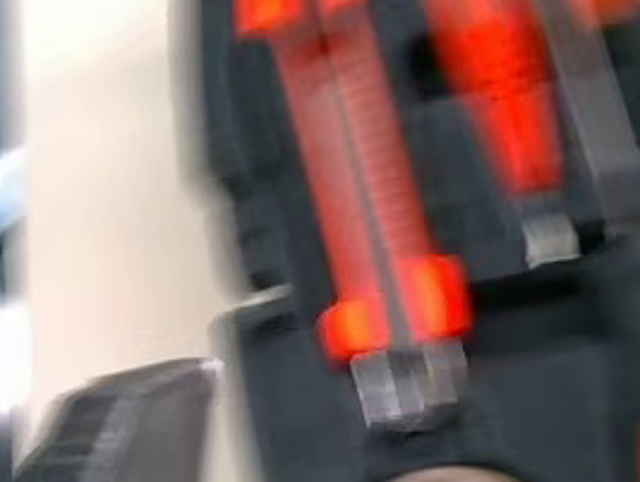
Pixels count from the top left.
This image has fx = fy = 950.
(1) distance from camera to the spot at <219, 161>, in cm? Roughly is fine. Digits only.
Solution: 24
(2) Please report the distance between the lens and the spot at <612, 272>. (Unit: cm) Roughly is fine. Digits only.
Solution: 21
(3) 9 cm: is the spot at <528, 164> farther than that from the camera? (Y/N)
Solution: Y.
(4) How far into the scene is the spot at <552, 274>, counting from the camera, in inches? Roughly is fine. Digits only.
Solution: 9
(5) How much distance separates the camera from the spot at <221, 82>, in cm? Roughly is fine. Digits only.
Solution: 25
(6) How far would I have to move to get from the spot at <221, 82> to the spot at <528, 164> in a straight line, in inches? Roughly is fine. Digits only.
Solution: 3
